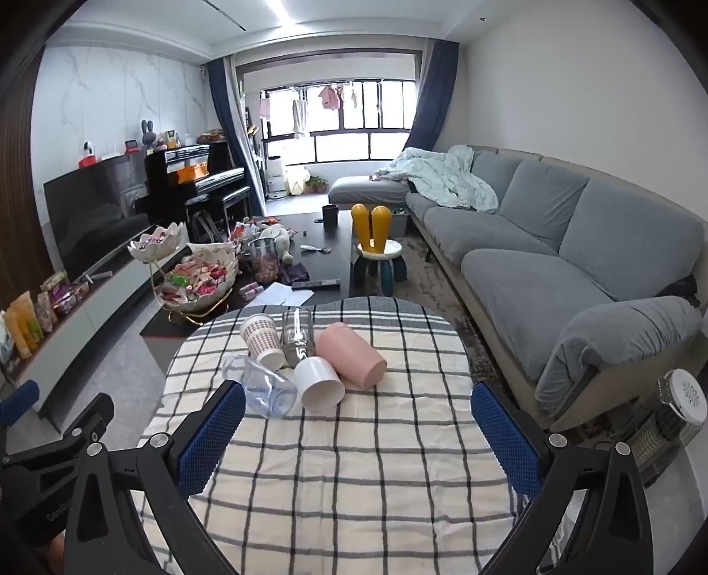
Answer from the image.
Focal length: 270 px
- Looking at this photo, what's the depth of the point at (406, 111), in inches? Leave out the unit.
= 147.8
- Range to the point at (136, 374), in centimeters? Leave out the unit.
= 103.5
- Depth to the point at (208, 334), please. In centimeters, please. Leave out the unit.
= 54.4
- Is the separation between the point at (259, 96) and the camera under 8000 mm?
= Yes.
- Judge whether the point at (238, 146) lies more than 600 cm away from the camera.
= No.
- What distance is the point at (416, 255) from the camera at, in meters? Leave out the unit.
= 2.015
